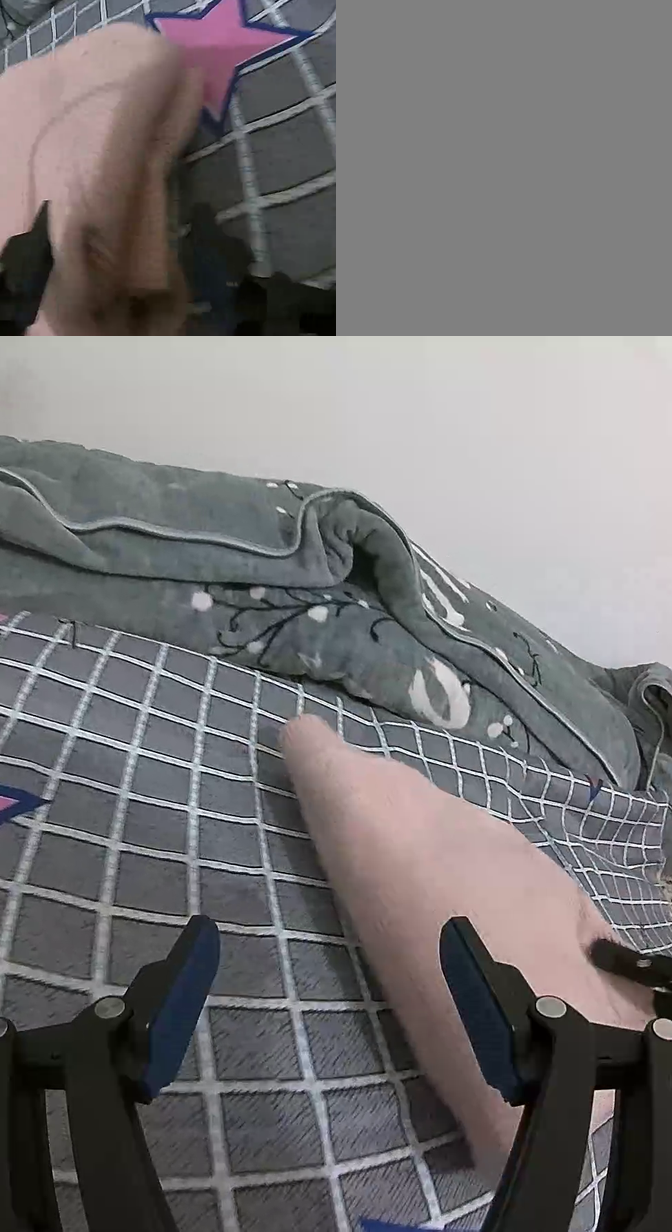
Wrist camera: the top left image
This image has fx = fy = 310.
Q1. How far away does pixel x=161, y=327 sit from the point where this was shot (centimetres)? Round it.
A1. 11 centimetres or so.

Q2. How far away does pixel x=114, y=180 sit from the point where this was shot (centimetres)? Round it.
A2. 12 centimetres or so.

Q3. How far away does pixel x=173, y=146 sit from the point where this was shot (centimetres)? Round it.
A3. 14 centimetres or so.

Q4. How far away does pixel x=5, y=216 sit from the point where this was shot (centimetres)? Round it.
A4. 13 centimetres or so.

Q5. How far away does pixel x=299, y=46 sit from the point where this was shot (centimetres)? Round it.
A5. 15 centimetres or so.

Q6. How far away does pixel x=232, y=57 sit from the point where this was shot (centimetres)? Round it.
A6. 17 centimetres or so.

